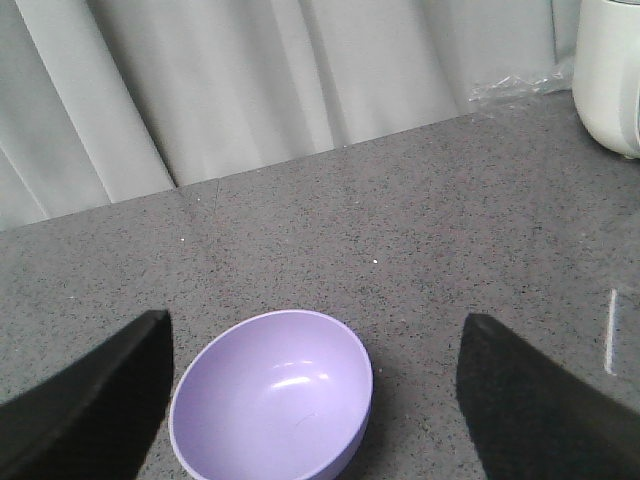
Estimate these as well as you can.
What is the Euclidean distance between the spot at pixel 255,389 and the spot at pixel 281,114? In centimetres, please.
41.8 cm

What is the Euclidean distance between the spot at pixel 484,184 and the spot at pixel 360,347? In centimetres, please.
30.2 cm

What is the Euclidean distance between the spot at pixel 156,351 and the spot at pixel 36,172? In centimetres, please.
68.2 cm

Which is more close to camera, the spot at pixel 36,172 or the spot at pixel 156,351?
The spot at pixel 156,351

